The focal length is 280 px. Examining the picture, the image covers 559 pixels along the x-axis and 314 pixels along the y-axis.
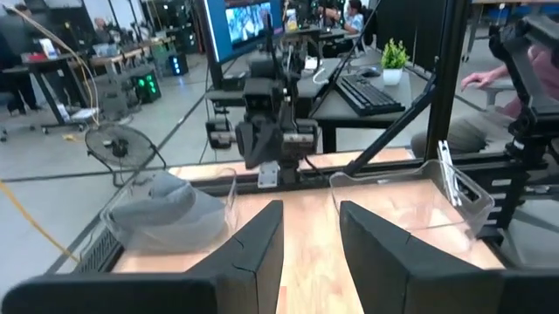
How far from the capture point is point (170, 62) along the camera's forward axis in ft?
18.698

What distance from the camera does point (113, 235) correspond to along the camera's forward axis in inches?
22.92

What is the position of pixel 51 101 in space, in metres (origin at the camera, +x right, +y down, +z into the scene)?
(-3.177, -0.807, 3.860)

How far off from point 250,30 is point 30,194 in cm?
276.7

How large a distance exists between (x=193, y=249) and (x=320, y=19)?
3.552m

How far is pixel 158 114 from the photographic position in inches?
168.59

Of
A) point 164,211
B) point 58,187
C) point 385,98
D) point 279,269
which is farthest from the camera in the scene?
point 58,187

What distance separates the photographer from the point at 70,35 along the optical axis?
155.92 inches

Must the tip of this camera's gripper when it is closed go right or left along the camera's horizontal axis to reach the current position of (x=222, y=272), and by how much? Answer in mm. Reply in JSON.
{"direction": "left", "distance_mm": 22}

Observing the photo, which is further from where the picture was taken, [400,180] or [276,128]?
[400,180]

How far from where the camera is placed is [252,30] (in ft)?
4.028

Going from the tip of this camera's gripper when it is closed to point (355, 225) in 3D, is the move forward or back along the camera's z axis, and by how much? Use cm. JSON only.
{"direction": "back", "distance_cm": 2.3}

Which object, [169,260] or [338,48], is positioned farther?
[338,48]

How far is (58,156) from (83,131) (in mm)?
723

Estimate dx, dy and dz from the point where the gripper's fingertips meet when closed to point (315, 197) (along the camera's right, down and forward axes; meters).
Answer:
(0.074, 0.074, 0.593)

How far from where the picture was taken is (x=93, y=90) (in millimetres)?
4326

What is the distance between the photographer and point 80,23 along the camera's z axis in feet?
13.567

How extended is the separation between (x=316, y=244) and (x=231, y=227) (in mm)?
186

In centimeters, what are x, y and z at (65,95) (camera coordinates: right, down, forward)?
(-319.5, -95.4, 413.4)

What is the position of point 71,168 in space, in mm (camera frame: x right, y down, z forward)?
(-2272, 96, 3015)

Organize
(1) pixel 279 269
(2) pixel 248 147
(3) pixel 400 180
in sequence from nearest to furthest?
(1) pixel 279 269 → (2) pixel 248 147 → (3) pixel 400 180

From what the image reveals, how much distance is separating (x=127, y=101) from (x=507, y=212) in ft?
16.916

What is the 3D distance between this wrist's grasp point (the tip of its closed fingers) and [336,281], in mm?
434

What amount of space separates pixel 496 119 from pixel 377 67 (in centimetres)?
70.7

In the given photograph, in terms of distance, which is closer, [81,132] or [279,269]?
[279,269]

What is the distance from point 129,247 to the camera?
1.932ft

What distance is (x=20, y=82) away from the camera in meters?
3.903
